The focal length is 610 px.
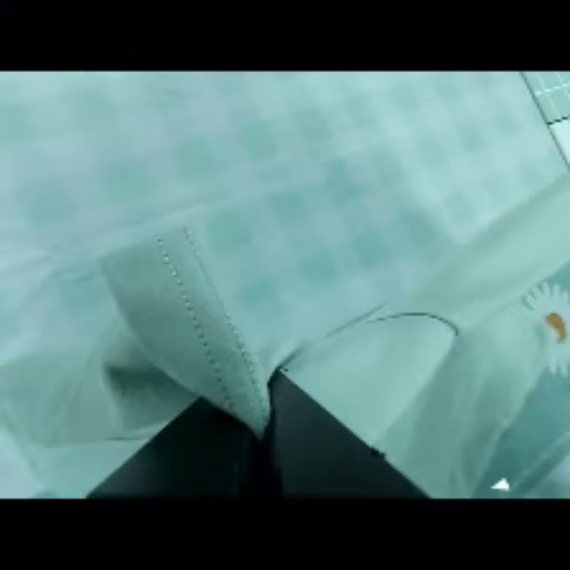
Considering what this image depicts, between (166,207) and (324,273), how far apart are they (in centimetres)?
17.8

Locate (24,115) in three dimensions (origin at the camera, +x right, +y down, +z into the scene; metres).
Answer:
(-0.215, -0.160, 0.544)

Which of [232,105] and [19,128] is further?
[232,105]

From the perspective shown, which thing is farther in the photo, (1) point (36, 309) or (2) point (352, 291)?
(2) point (352, 291)

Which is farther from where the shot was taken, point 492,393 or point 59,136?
point 492,393

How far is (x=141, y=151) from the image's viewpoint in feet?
1.922

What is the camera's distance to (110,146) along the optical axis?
57.3 cm

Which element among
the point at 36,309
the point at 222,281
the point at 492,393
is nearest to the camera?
the point at 36,309

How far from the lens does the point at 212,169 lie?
2.021 ft

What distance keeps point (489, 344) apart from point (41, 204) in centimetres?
51.7

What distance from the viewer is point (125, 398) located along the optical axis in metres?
0.519

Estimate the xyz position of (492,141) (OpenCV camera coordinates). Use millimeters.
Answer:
(307, -208, 825)

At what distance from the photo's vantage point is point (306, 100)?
0.697m

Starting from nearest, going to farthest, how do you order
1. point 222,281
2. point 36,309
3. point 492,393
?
point 36,309
point 222,281
point 492,393

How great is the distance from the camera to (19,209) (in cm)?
51.9

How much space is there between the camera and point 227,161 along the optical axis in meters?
0.627

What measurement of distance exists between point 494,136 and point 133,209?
0.526m

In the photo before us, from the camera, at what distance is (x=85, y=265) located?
53.0 centimetres

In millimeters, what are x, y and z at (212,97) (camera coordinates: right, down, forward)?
(-55, -207, 641)

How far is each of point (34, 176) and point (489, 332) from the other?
52.8 cm

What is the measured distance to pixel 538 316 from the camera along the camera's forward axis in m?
0.773

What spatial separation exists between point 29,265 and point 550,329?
625 mm

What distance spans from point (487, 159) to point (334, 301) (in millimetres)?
337
